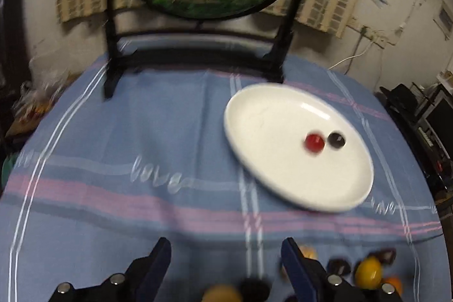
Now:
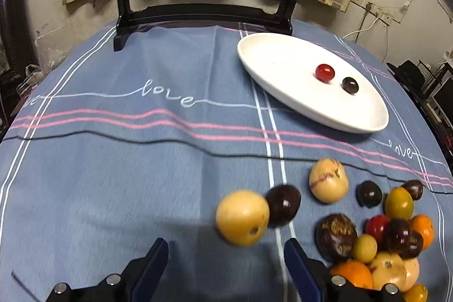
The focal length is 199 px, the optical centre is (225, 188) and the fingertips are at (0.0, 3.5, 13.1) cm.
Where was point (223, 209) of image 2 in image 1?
out of view
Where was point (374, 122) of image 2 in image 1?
[356, 192]
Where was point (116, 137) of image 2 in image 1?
[109, 221]
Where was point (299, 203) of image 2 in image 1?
[270, 291]
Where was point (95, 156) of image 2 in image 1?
[92, 241]
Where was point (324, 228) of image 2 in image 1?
out of view
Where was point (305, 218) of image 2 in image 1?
[275, 298]
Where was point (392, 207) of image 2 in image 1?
[361, 279]
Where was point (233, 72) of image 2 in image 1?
[220, 144]
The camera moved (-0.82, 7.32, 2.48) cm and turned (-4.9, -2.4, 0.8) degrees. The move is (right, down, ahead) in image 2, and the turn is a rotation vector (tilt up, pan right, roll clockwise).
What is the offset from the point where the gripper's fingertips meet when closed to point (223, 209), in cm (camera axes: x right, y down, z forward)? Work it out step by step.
In image 1: out of view, so can't triangulate
Depth by eye ≈ 12.7 cm
Right of the camera = (x - centre x) × depth / focal length = (223 - 225) × 12.7 / 199 = -0.1 cm
Down from the camera = (y - centre y) × depth / focal length = (209 - 188) × 12.7 / 199 = 1.3 cm
Offset = (right, down, depth) - fingertips = (-0.1, 1.3, 12.7) - (0.0, 3.5, 13.1) = (-0.1, -2.2, -0.4) cm
Between the fingers? no
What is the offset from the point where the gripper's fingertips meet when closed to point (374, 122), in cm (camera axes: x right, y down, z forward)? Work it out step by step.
In image 1: (356, 192)
Lens distortion: too large to triangulate
Depth by eye ≈ 21.6 cm
Right of the camera ≈ 21.6 cm
Down from the camera ≈ -9.6 cm
Offset = (right, down, depth) - fingertips = (21.6, -9.6, 21.6) - (0.0, 3.5, 13.1) = (21.6, -13.1, 8.5) cm
Between the fingers? no
